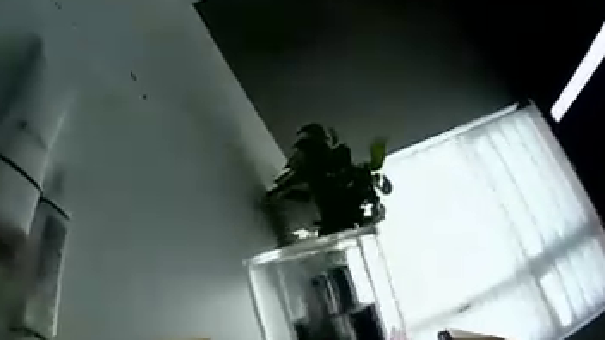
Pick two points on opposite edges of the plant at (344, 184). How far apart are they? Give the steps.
Physical size ~ 26.7 cm
Edges: (283, 170), (378, 193)
Size in pixels = sqrt((378 - 283)**2 + (193 - 170)**2) = 98 px
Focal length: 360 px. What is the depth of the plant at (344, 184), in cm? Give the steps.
Distance from the camera = focal length * physical size / size in pixels = 360 * 26.7 / 98 = 98.1 cm
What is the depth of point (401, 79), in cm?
286.2
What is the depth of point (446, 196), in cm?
254.0
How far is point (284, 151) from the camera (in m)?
2.724
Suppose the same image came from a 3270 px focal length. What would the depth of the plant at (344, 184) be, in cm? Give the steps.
Distance from the camera = focal length * physical size / size in pixels = 3270 * 26.7 / 98 = 890.9 cm
